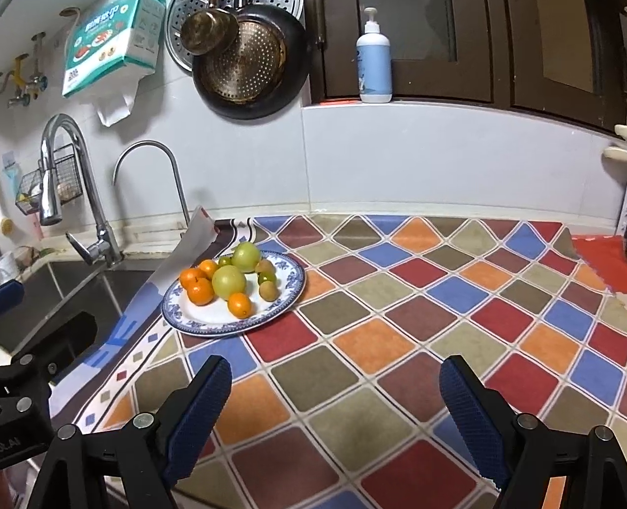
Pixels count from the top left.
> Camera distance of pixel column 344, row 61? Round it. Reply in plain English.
I'd estimate 50 centimeters.
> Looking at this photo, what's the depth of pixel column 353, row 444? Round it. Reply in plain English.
Somewhere near 21 centimeters.
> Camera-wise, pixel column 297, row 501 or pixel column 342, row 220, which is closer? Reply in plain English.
Going with pixel column 297, row 501.
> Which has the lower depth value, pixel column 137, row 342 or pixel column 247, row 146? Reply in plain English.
Pixel column 137, row 342 is closest.
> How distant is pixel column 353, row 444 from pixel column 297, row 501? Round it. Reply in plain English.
Close to 7 centimeters.
